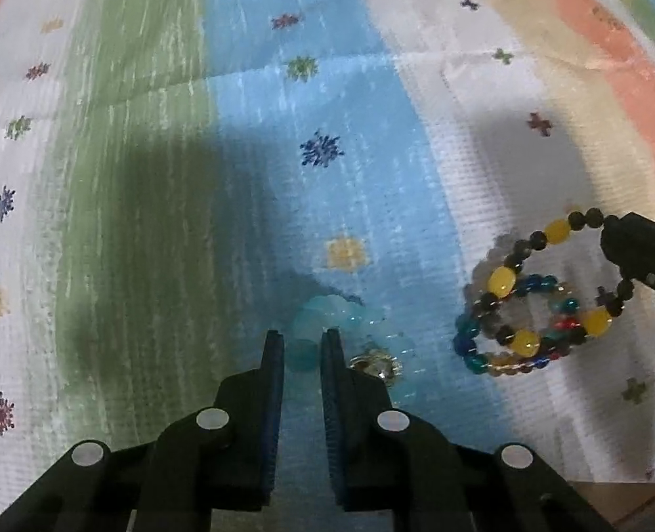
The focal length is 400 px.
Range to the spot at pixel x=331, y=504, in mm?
Seen from the camera, the spot at pixel x=331, y=504 lies at a depth of 153 millimeters.
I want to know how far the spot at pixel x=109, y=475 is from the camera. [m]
The spot at pixel x=109, y=475 lies at roughly 0.060 meters from the camera.
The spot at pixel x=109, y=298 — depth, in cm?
The depth of the spot at pixel x=109, y=298 is 17.0 centimeters.
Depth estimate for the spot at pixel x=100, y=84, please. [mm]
The spot at pixel x=100, y=84 is at a depth of 212 millimeters.
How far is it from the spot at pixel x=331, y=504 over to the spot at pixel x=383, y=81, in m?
The direct distance between the spot at pixel x=331, y=504 and the spot at pixel x=383, y=81 works out to 0.230 meters.
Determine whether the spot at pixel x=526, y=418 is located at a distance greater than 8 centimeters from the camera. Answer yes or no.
yes
